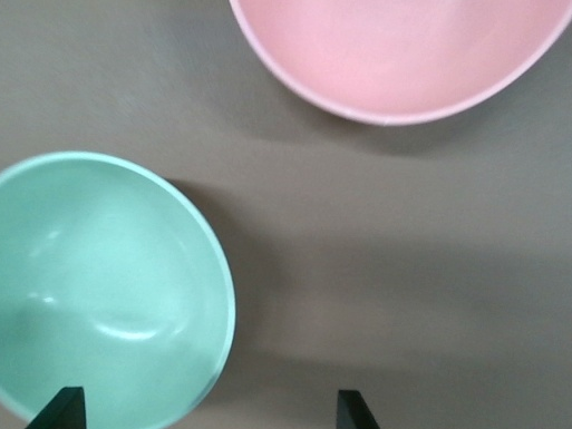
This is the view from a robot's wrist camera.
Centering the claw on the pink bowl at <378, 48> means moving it 0.075 m right and 0.146 m up.
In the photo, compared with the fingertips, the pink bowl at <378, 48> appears higher.
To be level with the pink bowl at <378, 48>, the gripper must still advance 0.056 m.
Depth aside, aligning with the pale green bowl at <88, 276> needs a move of 0.074 m left and 0.032 m up.
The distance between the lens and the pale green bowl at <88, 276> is 0.239 m.
